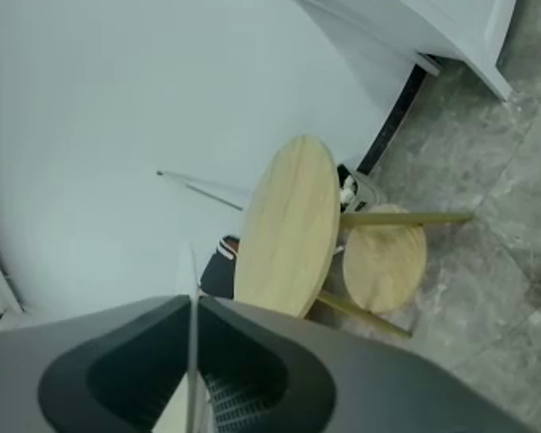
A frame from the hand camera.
Who's closer to the camera, pixel (409,155) or the table seen at (291,226)?

table seen at (291,226)

quick q: pixel (172,247) under 0.8 metres from the cam? Reply YES or NO.

NO

Which is further into the scene, pixel (32,239) or pixel (59,139)?

pixel (32,239)

whats closer to the camera pixel (381,171) or pixel (403,43)

pixel (403,43)

